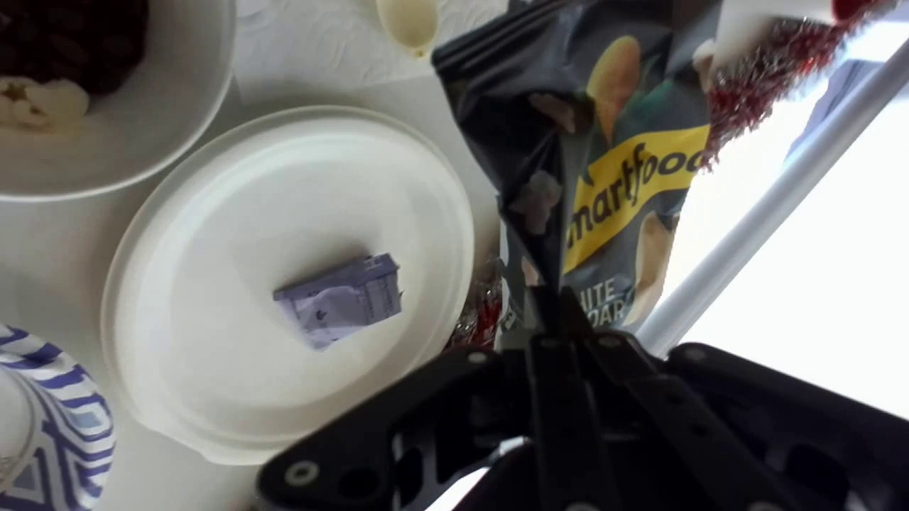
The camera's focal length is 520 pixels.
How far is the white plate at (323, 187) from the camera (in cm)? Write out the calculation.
Real size ≈ 21.3 cm
Edges: (114, 377), (452, 169)
Apparent size = √((452 - 114)² + (377 - 169)²) = 397 px
Distance = focal length · real size / apparent size = 520 · 21.3 / 397 = 27.9 cm
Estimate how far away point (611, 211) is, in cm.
15.9
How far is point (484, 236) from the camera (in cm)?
40.4
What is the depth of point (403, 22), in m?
0.287
